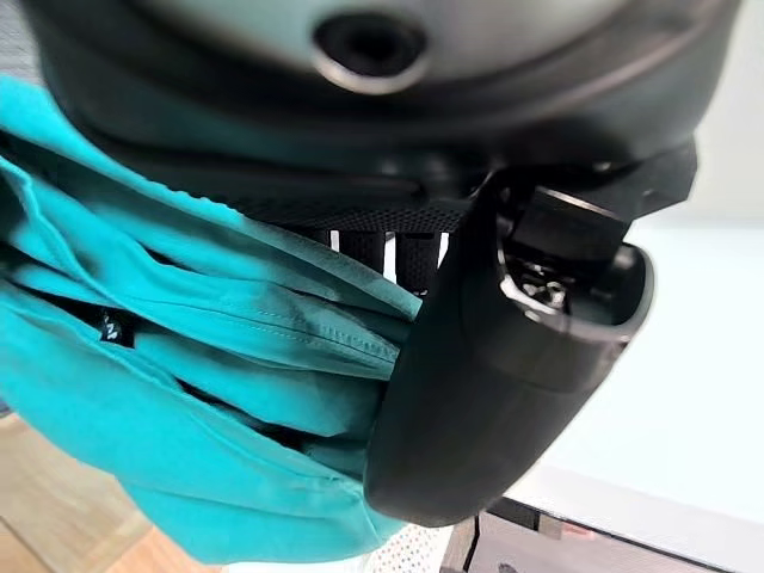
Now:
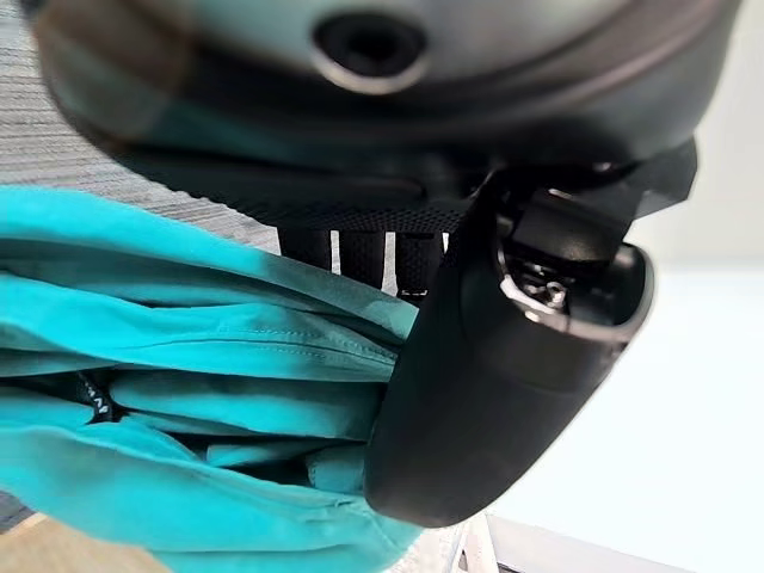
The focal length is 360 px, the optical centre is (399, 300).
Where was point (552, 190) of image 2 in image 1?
on the gripper
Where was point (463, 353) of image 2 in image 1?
on the gripper
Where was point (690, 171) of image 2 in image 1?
on the gripper
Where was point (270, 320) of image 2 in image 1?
moved
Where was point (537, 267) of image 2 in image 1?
on the gripper
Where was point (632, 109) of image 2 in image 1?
on the gripper
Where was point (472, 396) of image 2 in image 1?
on the gripper
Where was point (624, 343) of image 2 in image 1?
on the gripper
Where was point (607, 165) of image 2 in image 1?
on the gripper
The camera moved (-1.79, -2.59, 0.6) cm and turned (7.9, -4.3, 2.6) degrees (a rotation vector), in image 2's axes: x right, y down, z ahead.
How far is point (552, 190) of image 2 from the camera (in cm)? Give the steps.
In image 1: it moves with the camera, so can't triangulate
Depth ~ 5.9 cm
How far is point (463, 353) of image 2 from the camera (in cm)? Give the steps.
In image 1: it moves with the camera, so can't triangulate
Depth ~ 7.0 cm
